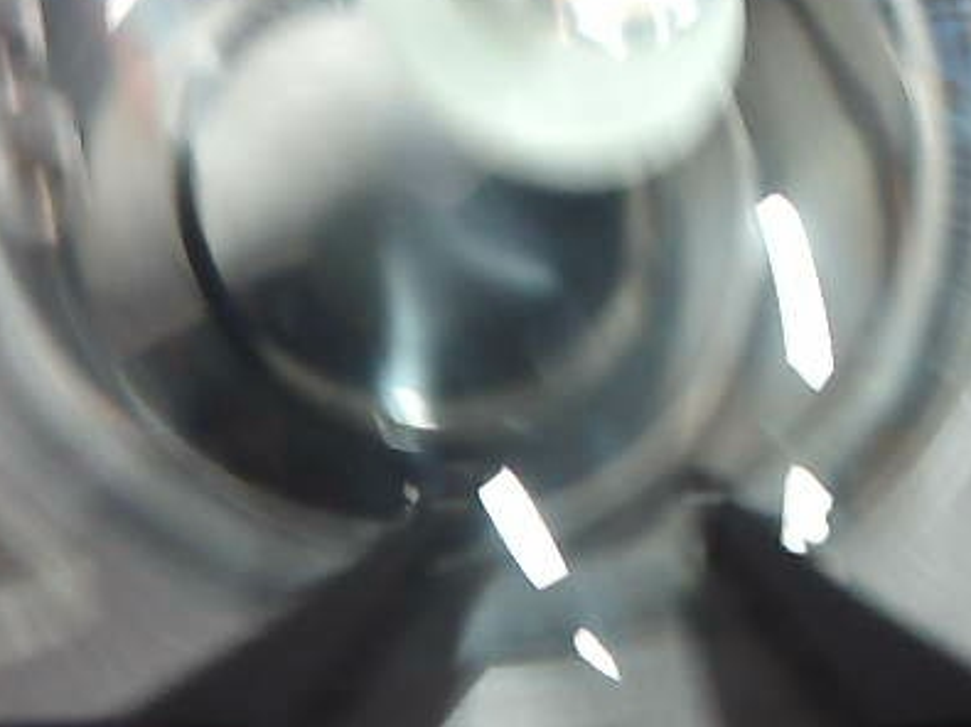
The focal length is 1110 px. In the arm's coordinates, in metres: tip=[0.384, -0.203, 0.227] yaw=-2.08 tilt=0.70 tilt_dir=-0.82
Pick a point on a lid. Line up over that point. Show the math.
Lid: pixel (244, 178)
Spot straight below the gripper: (407, 577)
Gap right in the picture ≈ -0.050 m
Gap up in the picture ≈ 0.089 m
Picture right, in the arm's axes = (cos(yaw), sin(yaw)) = (cos(-2.08), sin(-2.08)) = (-0.487, -0.873)
Picture up, in the arm's axes = (-sin(yaw), cos(yaw)) = (0.873, -0.487)
Move = gap right × picture right + gap up × picture up = -0.050 × (-0.487, -0.873) + 0.089 × (0.873, -0.487) = (0.102, 0.000) m
New position = tip + move = (0.384, -0.203) + (0.102, 0.000) = (0.486, -0.203) m
Length of the move = √(0.102² + 0.000²) = 0.102 m
Lined up before the move (within 0.02 m)? 0.102 ≥ 0.02, so no
